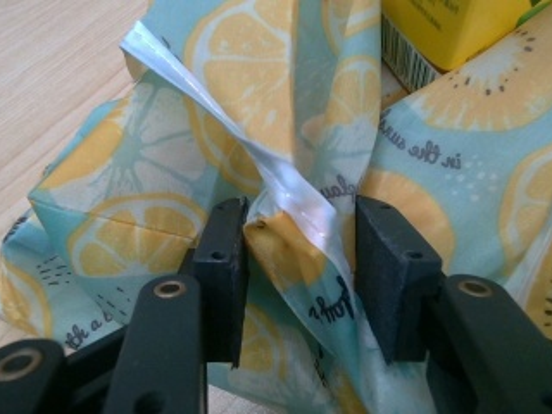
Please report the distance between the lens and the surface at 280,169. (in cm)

8 centimeters

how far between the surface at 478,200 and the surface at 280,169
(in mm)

49 millimeters

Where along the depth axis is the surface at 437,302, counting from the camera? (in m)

0.07 meters

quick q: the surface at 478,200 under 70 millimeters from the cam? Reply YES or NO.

NO

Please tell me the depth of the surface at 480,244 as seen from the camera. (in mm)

88 millimeters

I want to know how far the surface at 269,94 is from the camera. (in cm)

8 centimeters

